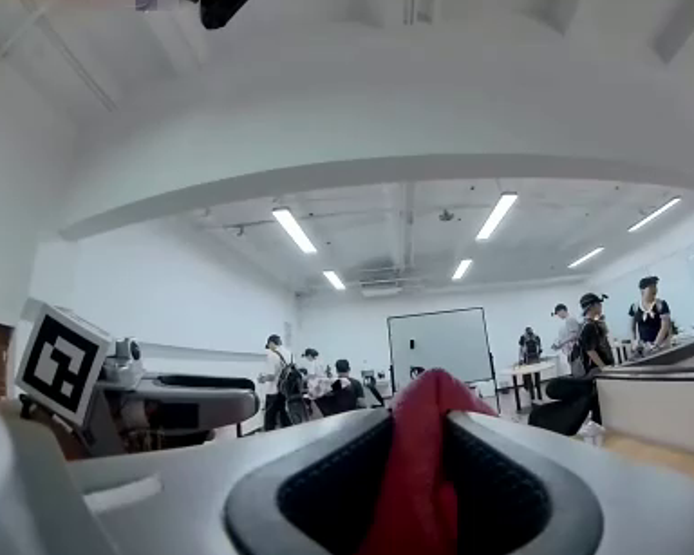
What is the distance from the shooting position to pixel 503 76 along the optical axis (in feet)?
4.382

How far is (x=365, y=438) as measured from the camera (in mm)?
84

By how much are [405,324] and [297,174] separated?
7.757ft

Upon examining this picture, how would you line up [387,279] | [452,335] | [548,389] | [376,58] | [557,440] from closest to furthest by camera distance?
1. [557,440]
2. [548,389]
3. [376,58]
4. [452,335]
5. [387,279]

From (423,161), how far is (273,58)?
1.377 metres

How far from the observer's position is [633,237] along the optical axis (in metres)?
3.491

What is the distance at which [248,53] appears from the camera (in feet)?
5.697

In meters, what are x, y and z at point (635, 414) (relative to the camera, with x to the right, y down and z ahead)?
(1.077, 0.557, 0.601)

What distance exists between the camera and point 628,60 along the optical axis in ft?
4.120

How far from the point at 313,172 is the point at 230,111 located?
0.785m

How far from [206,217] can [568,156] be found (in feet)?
12.871

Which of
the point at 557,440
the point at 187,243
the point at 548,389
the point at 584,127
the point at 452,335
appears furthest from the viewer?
the point at 187,243

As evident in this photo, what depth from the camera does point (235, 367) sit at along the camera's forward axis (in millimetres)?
4246

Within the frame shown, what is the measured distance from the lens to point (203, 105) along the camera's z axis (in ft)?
5.465

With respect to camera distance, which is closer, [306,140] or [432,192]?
[306,140]

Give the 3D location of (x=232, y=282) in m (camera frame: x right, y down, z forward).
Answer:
(-1.801, 0.081, 4.317)

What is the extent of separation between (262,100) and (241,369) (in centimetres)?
395.6

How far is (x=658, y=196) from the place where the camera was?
260.3 cm

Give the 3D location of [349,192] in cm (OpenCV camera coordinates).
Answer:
(1.1, -110.6, 351.8)

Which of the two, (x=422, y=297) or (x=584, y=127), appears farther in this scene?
(x=422, y=297)

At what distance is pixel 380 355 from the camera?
474.5 cm

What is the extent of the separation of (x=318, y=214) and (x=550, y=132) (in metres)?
3.156

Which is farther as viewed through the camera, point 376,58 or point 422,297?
point 422,297
